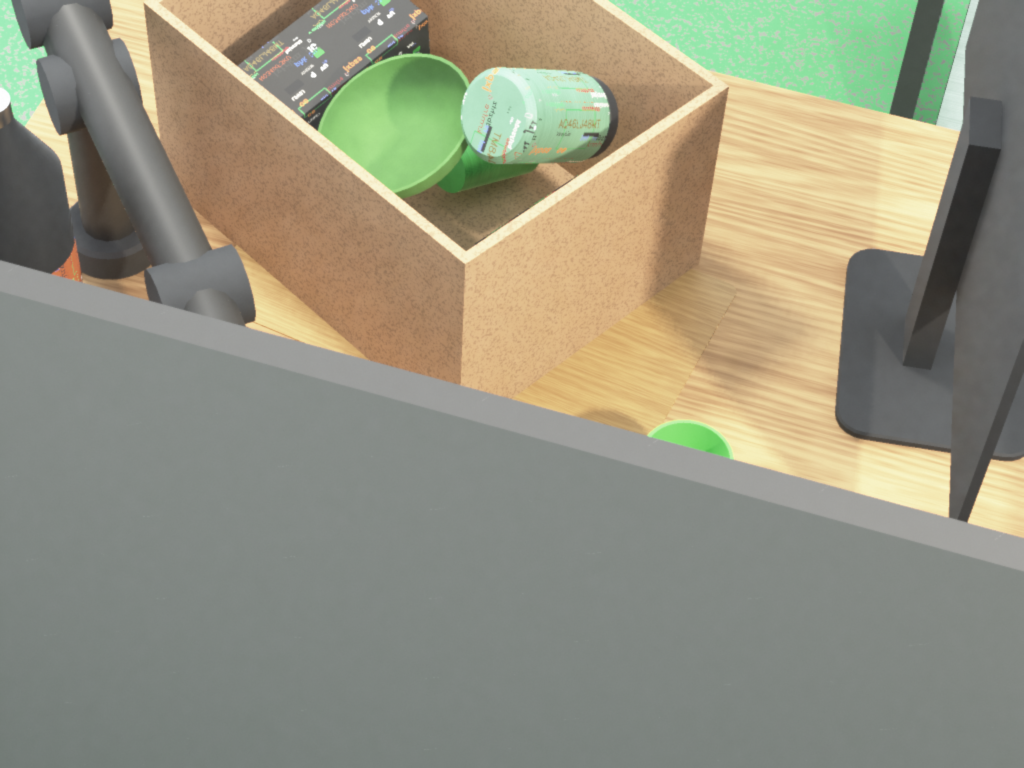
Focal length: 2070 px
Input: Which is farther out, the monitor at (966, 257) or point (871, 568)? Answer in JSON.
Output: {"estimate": "monitor at (966, 257)"}
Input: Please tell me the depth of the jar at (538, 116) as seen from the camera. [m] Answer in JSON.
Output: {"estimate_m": 1.65}
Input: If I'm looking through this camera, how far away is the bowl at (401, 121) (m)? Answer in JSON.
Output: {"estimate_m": 1.78}
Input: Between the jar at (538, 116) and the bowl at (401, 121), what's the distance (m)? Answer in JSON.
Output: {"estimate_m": 0.18}
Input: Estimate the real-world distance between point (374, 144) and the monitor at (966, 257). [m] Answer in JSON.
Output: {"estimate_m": 0.51}
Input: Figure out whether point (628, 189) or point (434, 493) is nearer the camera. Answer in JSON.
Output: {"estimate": "point (434, 493)"}
